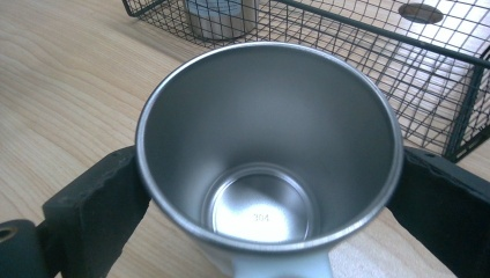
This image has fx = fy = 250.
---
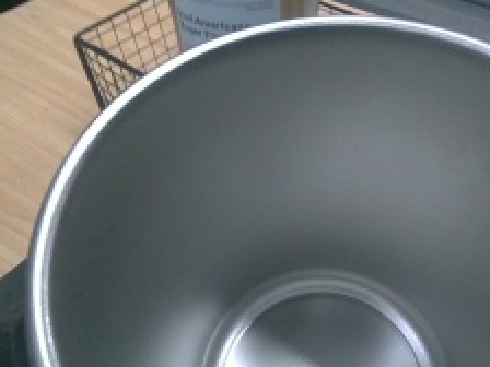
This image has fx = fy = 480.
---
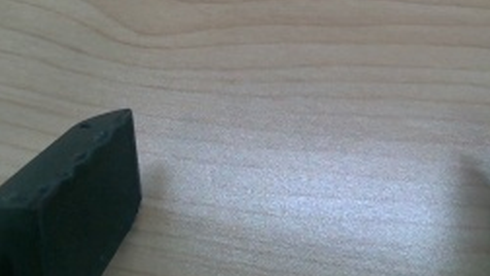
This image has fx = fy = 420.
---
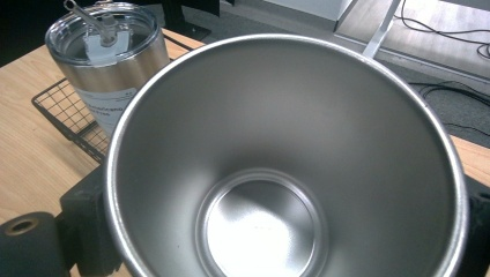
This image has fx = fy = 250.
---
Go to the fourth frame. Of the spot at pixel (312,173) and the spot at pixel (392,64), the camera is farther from the spot at pixel (392,64).
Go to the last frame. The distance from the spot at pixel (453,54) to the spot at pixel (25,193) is 208.6 centimeters.
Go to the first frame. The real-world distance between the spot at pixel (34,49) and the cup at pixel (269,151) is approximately 32.5 centimeters.
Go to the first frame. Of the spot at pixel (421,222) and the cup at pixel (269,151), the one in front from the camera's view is the spot at pixel (421,222).
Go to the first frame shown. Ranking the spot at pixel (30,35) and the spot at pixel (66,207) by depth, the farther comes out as the spot at pixel (30,35).
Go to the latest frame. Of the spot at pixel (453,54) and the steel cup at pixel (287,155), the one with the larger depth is the spot at pixel (453,54).
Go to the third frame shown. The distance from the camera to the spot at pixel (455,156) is 10.3 centimeters.
